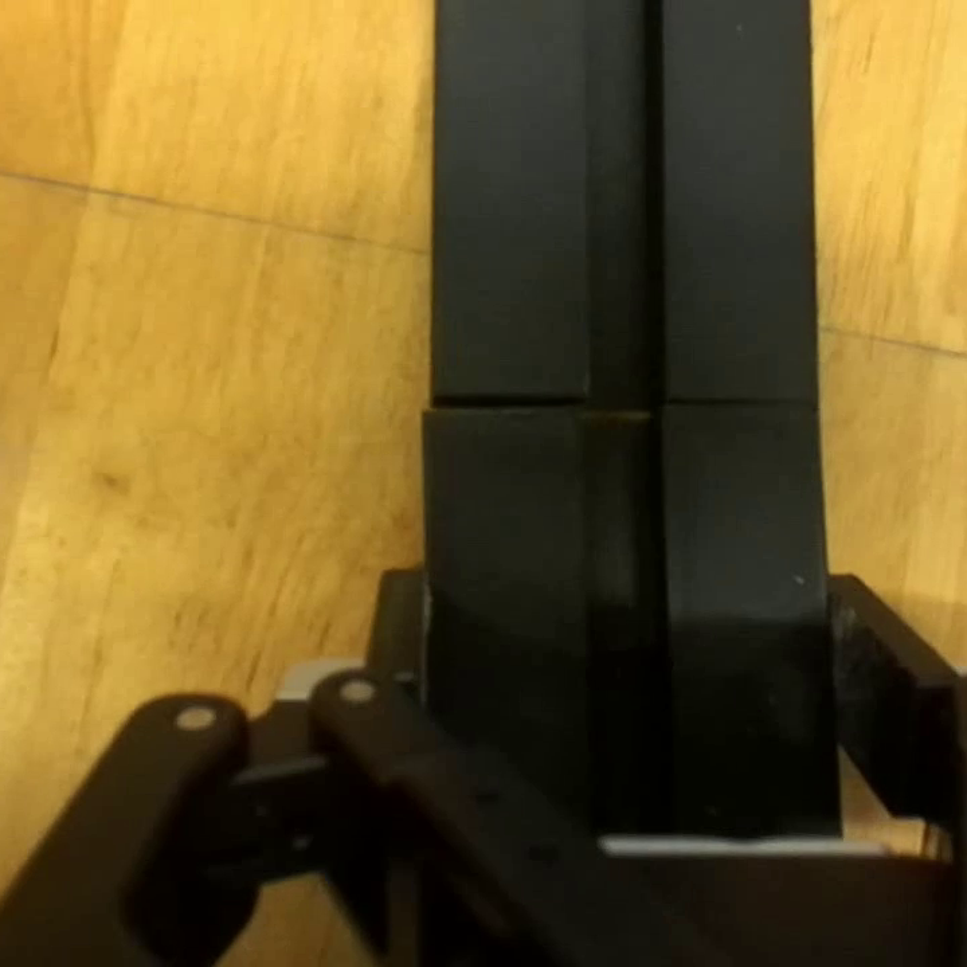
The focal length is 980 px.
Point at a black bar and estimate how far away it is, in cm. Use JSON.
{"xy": [742, 461], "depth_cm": 15.5}
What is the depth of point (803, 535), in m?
0.154
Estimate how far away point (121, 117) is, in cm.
17.4
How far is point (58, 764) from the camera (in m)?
0.164
